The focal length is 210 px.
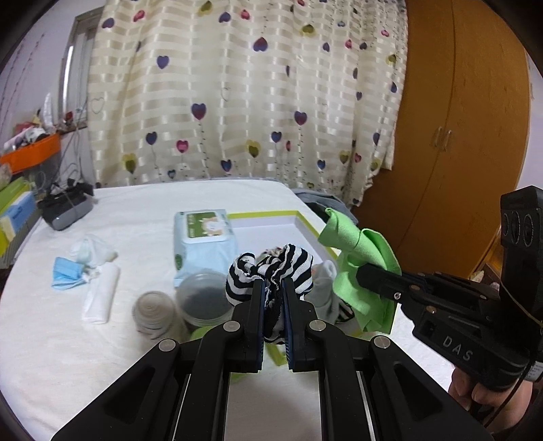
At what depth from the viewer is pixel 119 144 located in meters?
0.511

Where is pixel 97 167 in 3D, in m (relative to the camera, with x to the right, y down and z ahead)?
(-0.543, -0.196, 0.463)

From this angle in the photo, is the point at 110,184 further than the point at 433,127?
No

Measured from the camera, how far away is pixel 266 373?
193 mm

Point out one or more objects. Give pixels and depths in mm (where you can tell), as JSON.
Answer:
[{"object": "heart-print curtain", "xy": [238, 95], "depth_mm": 618}, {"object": "folded white cloth", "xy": [101, 295], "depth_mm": 210}, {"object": "blue mask", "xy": [66, 273]}, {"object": "round lidded tub", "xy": [204, 299], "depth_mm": 204}, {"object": "wipes pack", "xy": [204, 237], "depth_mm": 265}, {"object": "bunched black-and-white striped sock", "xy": [272, 268], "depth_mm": 116}]

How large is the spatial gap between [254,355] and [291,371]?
0.176 meters

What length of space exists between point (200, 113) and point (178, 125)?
91mm

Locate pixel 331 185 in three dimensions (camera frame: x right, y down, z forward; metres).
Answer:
(0.312, -0.231, 1.031)

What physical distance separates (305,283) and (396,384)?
80 mm

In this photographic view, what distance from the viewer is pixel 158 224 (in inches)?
15.11

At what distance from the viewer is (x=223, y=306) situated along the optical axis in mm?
199

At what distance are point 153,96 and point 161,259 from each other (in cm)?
54.8

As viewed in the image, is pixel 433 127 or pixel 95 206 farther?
pixel 433 127

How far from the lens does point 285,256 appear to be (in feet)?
0.394

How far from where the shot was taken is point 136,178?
0.600m

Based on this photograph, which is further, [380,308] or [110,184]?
[110,184]

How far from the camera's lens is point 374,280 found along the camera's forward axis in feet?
0.445

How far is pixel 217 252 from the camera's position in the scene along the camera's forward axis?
0.262 m
